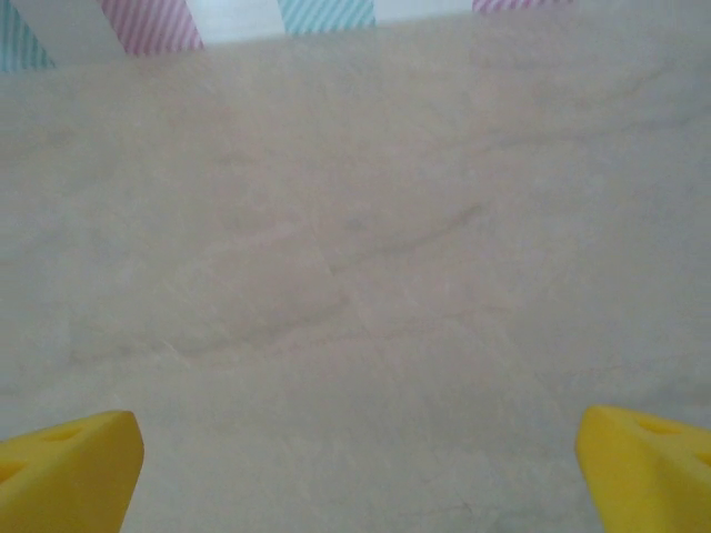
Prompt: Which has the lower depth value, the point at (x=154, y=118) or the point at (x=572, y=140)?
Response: the point at (x=572, y=140)

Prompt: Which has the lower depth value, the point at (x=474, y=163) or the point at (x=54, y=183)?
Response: the point at (x=474, y=163)

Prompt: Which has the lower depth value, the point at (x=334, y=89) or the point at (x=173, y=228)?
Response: the point at (x=173, y=228)

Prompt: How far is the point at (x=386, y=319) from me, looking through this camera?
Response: 218 mm

